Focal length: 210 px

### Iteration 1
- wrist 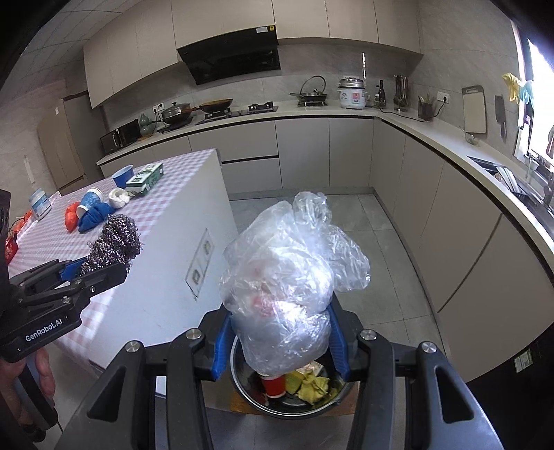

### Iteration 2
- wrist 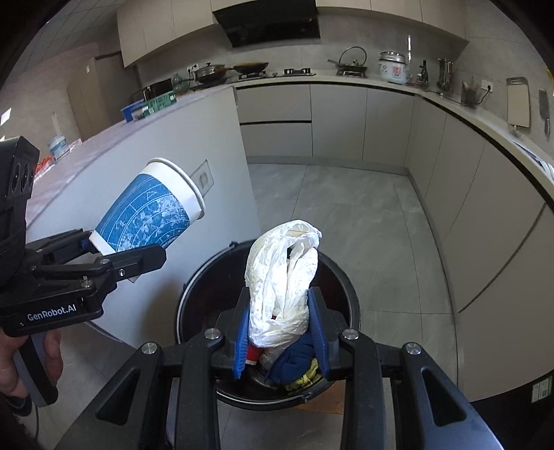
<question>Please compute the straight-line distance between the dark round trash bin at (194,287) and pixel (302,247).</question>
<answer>0.210 m</answer>
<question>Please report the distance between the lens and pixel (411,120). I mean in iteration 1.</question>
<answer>1.150 m</answer>
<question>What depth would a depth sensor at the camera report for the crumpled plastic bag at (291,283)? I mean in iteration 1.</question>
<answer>0.092 m</answer>
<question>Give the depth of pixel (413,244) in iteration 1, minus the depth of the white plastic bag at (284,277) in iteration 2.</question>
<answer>1.026 m</answer>
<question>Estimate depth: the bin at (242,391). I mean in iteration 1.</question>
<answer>0.282 m</answer>
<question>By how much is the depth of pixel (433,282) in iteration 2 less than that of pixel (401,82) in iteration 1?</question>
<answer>0.451 m</answer>
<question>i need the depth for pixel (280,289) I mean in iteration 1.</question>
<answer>0.092 m</answer>
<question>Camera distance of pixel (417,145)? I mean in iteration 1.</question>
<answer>0.930 m</answer>
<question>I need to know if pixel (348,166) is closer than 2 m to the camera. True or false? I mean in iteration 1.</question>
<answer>True</answer>
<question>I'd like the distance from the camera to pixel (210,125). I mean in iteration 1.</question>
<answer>1.510 m</answer>
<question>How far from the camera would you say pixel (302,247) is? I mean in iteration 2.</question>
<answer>0.131 m</answer>
